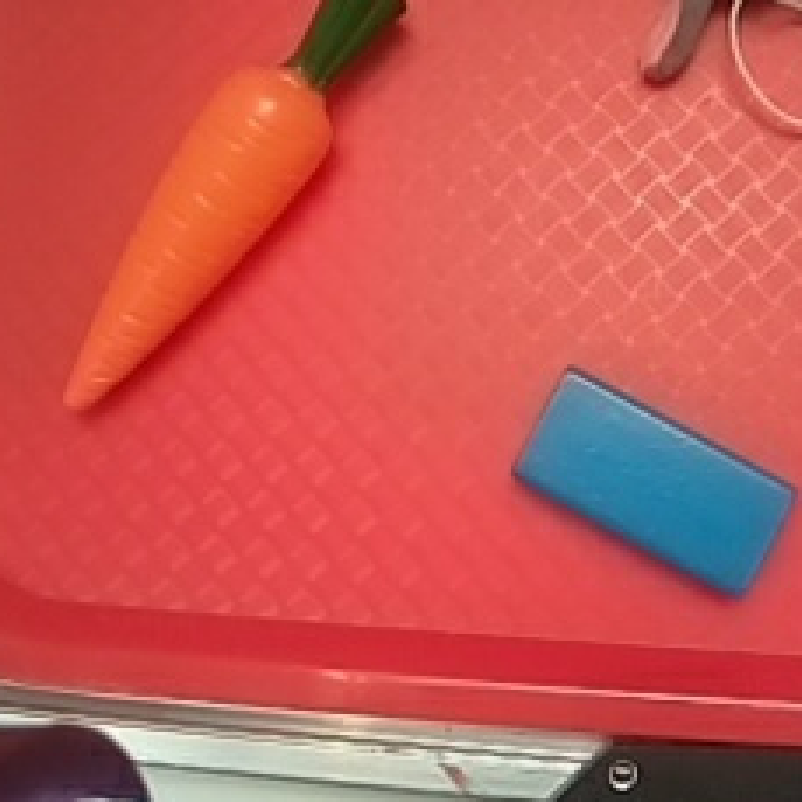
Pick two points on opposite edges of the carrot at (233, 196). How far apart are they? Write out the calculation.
Actual size ≈ 2.8 cm
Endpoints: (172, 155), (274, 223)
Apparent size = √((274 − 172)² + (223 − 155)²) = 123 px
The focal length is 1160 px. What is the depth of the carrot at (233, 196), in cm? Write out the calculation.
Depth = focal length × actual size ÷ apparent size = 1160 × 2.8 ÷ 123 = 26.4 cm
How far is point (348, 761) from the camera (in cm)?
28.2
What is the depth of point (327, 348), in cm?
28.6
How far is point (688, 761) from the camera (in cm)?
26.2
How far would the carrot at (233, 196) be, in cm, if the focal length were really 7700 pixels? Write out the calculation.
Depth = focal length × actual size ÷ apparent size = 7700 × 2.8 ÷ 123 = 175.3 cm
